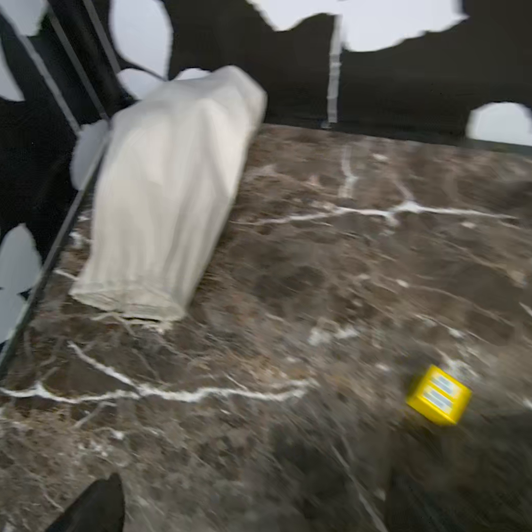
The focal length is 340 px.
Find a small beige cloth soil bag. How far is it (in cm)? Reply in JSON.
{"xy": [180, 137], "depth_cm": 29.6}
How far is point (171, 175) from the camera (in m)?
0.288
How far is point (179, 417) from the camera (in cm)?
30.0
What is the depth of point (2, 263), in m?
0.368
